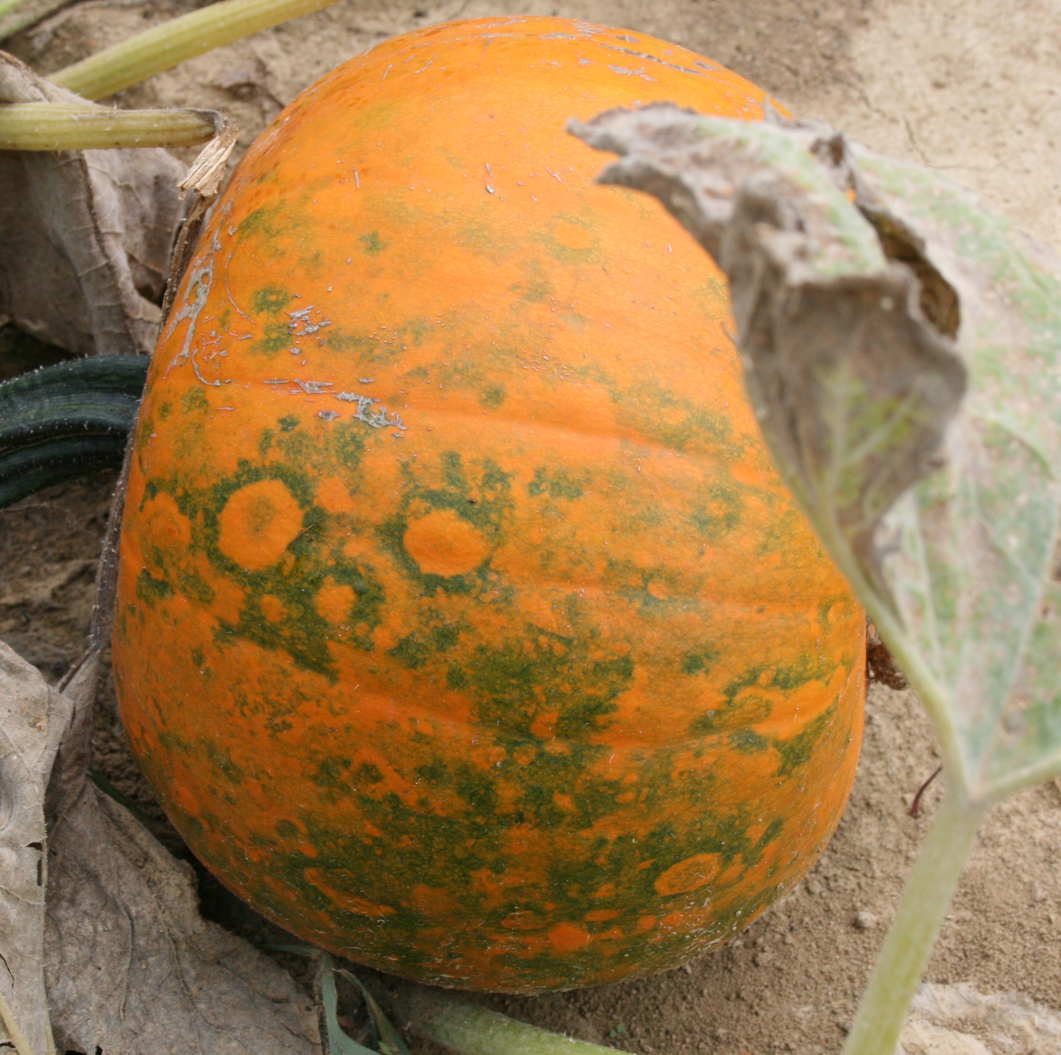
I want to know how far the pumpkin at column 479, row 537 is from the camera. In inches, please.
19.8 inches
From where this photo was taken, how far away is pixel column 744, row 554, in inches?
20.3 inches
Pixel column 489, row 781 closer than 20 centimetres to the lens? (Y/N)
N
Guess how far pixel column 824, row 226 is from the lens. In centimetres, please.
38.5 centimetres
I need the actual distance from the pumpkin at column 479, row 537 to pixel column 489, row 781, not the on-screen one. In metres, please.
0.074 metres
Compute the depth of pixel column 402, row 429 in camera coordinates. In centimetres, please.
50.9 centimetres
